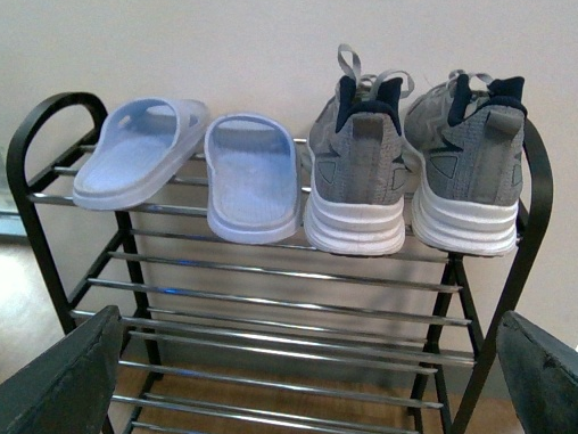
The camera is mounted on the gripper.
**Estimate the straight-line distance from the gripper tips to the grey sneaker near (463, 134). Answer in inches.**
10.3

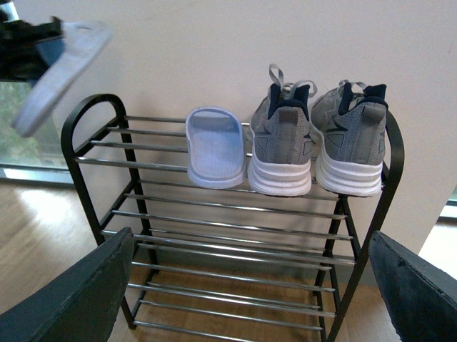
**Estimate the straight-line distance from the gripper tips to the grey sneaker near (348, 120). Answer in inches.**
10.5

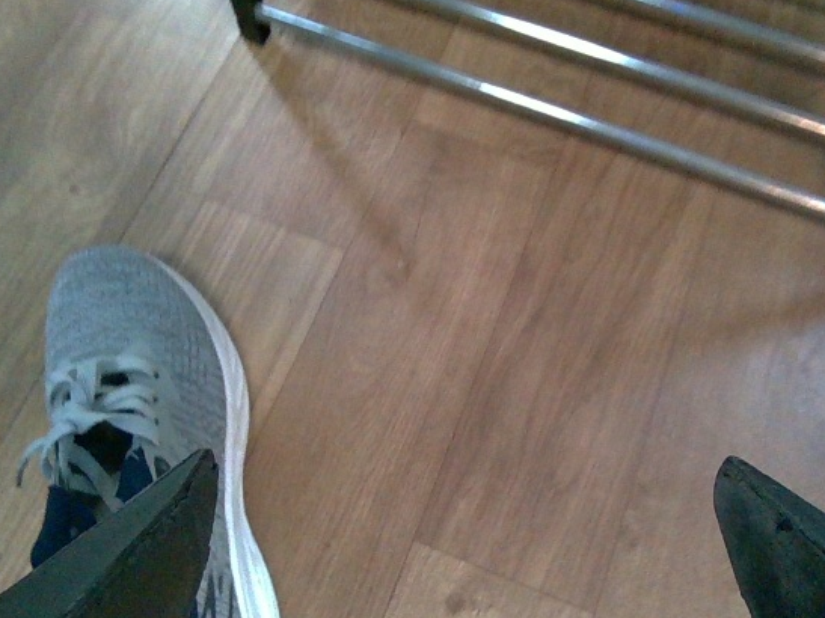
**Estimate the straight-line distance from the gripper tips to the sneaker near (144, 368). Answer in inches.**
10.1

